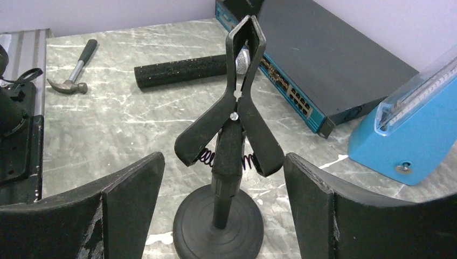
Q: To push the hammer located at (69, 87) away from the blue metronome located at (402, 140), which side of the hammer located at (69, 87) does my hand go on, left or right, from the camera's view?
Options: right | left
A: right
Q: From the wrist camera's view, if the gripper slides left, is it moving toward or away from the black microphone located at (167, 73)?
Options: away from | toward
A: toward
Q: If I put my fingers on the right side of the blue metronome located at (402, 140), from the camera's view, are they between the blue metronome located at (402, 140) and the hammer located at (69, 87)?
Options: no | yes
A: no
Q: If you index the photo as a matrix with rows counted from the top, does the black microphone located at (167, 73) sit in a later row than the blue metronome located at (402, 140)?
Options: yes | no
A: no
